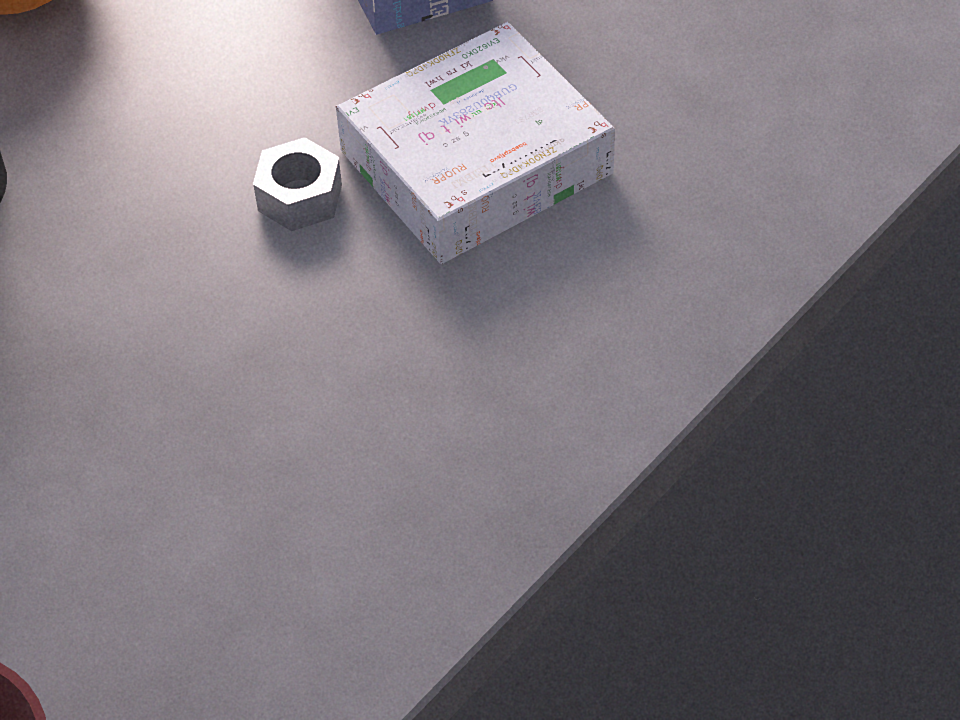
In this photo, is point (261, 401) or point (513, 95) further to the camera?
point (513, 95)

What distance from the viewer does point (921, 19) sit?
907 mm

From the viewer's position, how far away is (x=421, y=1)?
0.90m

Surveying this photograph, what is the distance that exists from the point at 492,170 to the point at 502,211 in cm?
1.8

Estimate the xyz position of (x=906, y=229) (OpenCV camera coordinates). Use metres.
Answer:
(0.178, -0.055, 0.858)

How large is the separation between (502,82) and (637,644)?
2.829ft

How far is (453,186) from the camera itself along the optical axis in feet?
2.68

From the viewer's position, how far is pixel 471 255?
83.1cm

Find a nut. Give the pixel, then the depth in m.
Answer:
[294,168], 0.853 m

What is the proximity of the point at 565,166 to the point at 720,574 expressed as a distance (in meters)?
0.89

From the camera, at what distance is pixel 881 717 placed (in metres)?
1.59

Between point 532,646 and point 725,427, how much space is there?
853 mm

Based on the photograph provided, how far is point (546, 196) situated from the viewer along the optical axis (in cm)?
83.8

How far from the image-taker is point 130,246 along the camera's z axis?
2.752ft

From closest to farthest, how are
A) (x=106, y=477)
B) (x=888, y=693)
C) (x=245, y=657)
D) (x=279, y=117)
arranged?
(x=245, y=657), (x=106, y=477), (x=279, y=117), (x=888, y=693)

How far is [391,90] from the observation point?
849 millimetres

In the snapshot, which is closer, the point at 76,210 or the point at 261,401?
the point at 261,401

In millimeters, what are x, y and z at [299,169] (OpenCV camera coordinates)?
(-75, -79, 853)
